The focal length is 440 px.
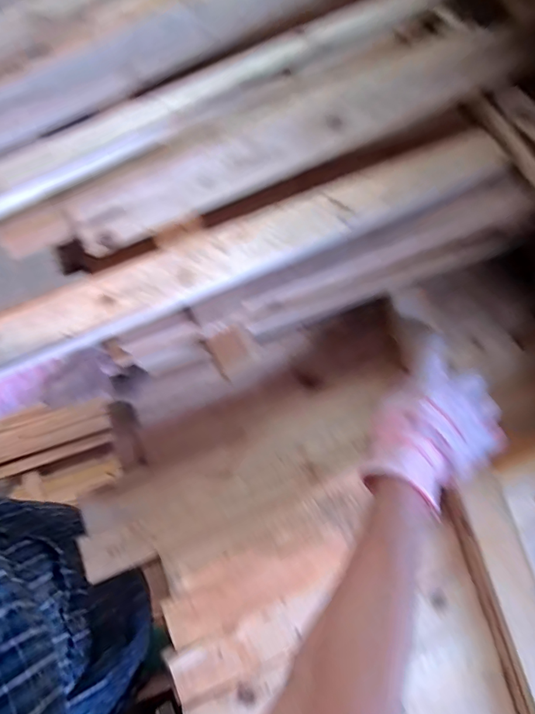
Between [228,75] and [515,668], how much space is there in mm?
581

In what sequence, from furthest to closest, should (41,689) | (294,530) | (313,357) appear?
1. (313,357)
2. (294,530)
3. (41,689)

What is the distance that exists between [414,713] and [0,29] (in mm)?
717

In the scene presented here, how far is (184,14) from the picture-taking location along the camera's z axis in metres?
0.399

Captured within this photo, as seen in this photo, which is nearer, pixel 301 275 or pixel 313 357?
pixel 301 275

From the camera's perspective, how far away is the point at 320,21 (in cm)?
43.0

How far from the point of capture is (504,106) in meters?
0.433

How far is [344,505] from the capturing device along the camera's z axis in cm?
43.6

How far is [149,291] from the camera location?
335mm

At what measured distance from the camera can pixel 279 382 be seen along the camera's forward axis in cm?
49.0

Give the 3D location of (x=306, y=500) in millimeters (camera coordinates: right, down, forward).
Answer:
(38, 143, 440)

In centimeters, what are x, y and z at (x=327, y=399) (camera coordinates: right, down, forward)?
(6.5, 4.7, 48.6)

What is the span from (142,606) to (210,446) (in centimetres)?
42.0

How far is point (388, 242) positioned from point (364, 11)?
23.1 cm

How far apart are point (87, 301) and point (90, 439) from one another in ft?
3.490

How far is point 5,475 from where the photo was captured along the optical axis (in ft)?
3.994

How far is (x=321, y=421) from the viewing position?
0.475m

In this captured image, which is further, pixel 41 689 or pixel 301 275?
pixel 301 275

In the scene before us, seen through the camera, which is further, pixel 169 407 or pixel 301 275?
pixel 169 407

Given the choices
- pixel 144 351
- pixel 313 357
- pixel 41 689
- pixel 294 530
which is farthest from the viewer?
pixel 313 357

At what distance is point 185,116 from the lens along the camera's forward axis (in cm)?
38.0

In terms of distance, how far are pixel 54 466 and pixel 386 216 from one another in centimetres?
121.2

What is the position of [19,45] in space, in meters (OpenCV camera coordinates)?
(-0.228, -0.285, 0.405)
